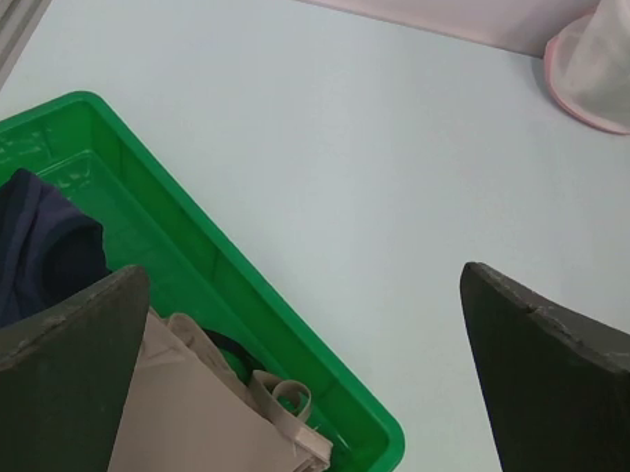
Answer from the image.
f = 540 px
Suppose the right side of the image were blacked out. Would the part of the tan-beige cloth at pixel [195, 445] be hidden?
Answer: no
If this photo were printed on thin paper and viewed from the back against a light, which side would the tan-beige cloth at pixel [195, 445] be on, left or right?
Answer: right
